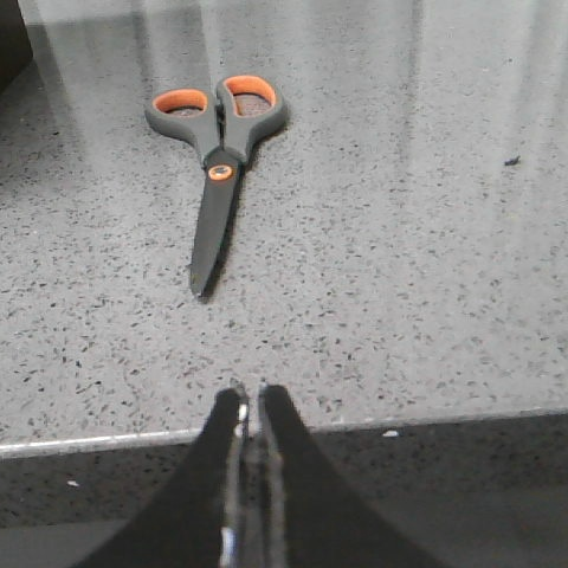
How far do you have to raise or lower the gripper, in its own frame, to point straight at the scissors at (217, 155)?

Go 25 mm up.

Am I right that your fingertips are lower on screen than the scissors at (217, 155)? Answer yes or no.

Yes.

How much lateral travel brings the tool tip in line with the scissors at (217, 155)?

I'd say 14 mm to the left.

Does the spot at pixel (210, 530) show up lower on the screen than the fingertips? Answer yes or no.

Yes.

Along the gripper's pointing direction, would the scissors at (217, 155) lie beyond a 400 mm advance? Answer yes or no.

No.

